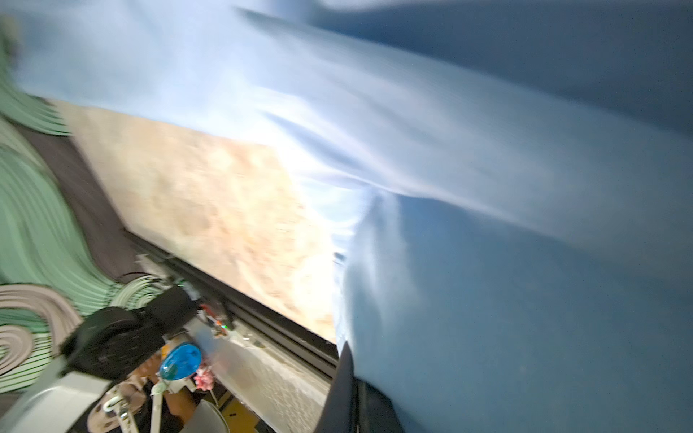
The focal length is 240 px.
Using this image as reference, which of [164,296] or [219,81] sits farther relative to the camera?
[164,296]

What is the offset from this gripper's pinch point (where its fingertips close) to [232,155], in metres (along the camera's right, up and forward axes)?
(-0.096, 0.093, 0.098)

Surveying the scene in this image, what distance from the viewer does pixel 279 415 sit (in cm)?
52.2

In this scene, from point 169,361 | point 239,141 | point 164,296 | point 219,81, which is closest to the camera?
point 219,81

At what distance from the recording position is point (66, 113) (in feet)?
1.27

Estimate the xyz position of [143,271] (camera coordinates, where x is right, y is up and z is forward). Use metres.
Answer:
(-0.535, -0.137, 0.613)

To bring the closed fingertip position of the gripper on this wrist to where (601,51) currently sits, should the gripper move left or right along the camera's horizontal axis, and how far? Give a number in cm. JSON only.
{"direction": "right", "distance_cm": 7.0}

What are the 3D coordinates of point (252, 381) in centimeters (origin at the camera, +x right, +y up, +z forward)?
(-22.2, -33.8, 52.0)

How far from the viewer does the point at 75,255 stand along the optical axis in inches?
20.37

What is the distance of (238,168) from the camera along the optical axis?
197 millimetres

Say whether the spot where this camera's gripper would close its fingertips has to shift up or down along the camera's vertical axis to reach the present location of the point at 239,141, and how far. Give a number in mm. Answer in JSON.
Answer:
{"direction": "up", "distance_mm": 100}

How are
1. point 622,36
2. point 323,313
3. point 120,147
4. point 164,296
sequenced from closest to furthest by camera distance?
point 622,36 < point 323,313 < point 120,147 < point 164,296

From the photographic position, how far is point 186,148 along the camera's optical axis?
229mm

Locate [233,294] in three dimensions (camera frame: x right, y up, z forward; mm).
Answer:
(-170, -106, 338)

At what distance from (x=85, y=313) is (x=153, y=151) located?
542mm

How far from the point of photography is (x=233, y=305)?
35.6 cm

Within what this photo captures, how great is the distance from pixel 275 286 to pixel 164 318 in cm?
24.2

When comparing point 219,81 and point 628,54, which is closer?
point 628,54

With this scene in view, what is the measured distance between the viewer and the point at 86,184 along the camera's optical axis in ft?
1.67

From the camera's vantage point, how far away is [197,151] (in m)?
0.22

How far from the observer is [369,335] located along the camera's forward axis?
0.09 m

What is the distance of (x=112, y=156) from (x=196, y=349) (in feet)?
1.87

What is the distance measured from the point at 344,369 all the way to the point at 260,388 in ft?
1.82

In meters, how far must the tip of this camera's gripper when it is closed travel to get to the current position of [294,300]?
0.17

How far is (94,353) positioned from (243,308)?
0.17 metres

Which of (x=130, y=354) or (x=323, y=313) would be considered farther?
(x=130, y=354)

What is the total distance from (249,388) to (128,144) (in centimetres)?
53.3
